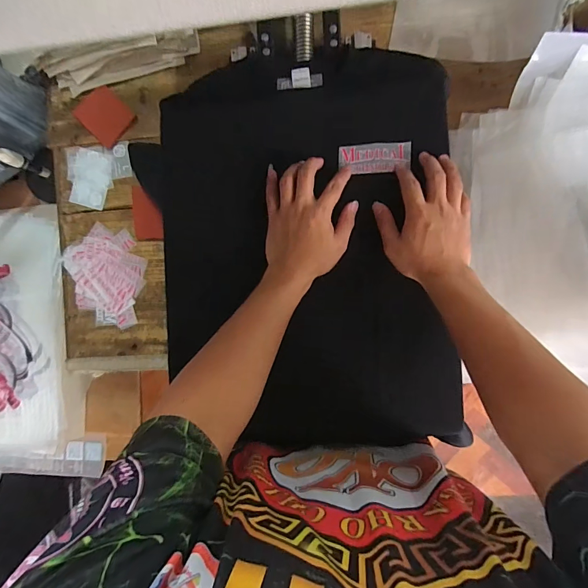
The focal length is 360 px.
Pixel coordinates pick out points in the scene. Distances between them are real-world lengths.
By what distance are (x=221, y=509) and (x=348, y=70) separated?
0.57 meters

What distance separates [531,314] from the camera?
542 mm

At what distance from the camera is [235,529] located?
0.778ft

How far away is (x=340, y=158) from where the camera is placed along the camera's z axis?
0.48m

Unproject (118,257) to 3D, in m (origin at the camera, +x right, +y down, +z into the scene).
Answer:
(-0.320, -0.067, 0.658)

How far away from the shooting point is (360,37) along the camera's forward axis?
55.5cm

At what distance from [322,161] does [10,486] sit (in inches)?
36.42

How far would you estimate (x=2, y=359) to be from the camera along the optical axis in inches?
30.25

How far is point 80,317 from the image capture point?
2.212ft

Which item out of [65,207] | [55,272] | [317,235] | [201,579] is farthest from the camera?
[55,272]

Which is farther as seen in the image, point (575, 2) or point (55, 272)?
point (55, 272)

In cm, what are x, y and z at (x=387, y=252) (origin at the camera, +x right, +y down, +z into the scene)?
(11.7, -5.1, 45.0)

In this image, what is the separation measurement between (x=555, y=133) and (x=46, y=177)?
0.91 meters

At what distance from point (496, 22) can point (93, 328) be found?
33.88 inches

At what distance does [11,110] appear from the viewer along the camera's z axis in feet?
2.14

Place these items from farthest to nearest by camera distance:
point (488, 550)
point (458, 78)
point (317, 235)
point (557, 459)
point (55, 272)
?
point (55, 272) → point (458, 78) → point (317, 235) → point (557, 459) → point (488, 550)

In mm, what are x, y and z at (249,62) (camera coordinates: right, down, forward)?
(-66, -346, 540)

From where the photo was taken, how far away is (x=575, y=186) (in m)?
0.49

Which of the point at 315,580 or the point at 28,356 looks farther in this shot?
the point at 28,356

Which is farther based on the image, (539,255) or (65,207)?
(65,207)

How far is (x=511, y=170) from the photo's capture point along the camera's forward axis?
1.725 ft

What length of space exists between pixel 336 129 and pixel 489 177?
24.2cm

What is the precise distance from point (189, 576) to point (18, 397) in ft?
2.58
